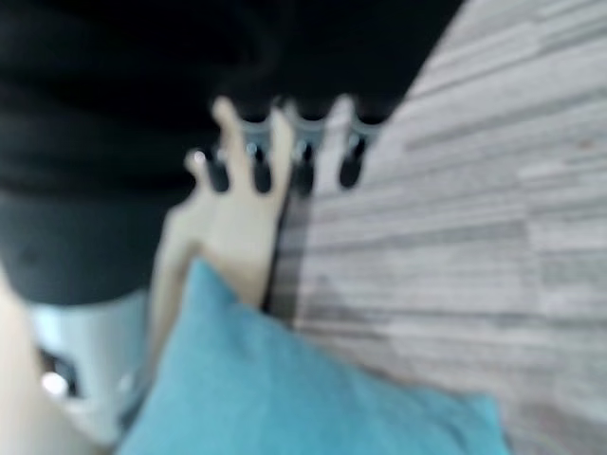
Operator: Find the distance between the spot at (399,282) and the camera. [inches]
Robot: Somewhere near 18.9 in.
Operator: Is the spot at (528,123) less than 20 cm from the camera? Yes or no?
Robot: No
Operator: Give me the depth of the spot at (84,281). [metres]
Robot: Depth: 0.157 m.
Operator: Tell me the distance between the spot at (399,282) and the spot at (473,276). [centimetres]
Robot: Straight line: 10.2 cm.
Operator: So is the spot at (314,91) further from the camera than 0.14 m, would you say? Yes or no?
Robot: No
